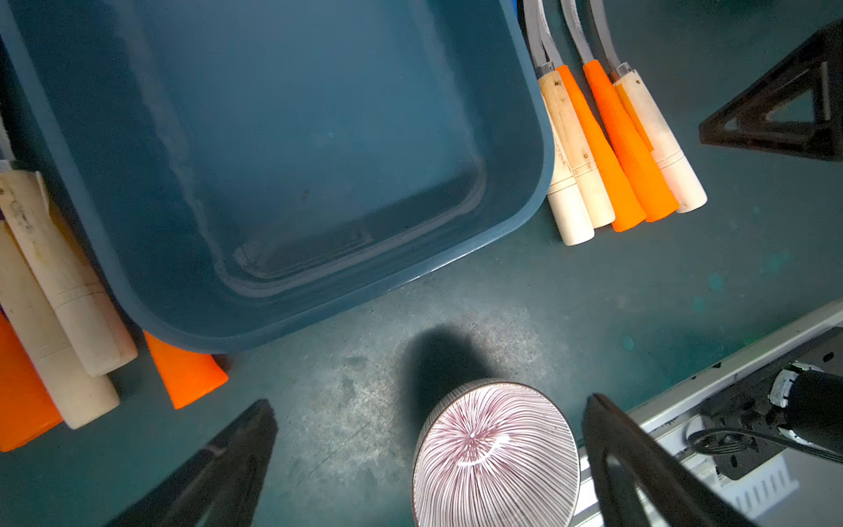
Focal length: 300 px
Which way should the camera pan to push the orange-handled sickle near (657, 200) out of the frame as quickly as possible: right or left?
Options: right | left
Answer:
left
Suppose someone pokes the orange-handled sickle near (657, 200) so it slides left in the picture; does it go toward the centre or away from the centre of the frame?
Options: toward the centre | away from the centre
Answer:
toward the centre
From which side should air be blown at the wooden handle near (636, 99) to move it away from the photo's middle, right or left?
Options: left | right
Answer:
left
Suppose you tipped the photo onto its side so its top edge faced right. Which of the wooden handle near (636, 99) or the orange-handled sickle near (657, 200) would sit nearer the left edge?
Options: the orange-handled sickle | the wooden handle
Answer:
the orange-handled sickle
